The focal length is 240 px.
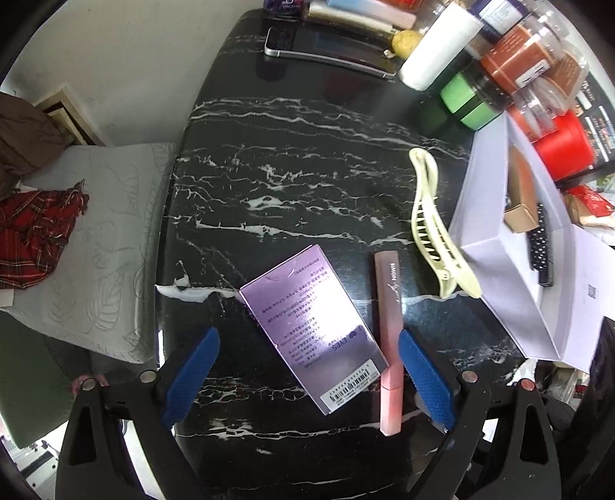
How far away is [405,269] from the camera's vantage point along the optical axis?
15.9 centimetres

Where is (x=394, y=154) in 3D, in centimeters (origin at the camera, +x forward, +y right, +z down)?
(17.3, 7.3, -8.8)

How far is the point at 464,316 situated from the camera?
16.7 cm

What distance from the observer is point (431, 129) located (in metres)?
0.192

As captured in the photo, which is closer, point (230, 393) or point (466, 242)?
point (230, 393)

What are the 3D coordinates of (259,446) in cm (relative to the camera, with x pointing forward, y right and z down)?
(11.9, -3.1, 12.5)

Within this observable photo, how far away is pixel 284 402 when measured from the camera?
0.420ft

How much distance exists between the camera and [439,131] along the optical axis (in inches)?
7.71

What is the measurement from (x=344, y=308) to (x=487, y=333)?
0.550ft

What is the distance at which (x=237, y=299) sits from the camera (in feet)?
0.434

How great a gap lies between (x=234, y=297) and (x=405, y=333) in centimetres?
9.5

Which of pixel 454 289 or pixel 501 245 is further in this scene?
pixel 454 289

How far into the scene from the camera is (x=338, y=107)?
169 millimetres

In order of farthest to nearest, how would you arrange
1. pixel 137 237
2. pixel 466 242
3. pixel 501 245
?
pixel 137 237 → pixel 466 242 → pixel 501 245

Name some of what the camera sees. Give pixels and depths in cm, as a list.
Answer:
- purple box (313, 330): 12.3 cm

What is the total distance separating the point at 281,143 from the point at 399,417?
0.213 meters

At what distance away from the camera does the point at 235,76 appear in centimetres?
15.5

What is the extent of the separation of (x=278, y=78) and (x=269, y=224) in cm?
14.1
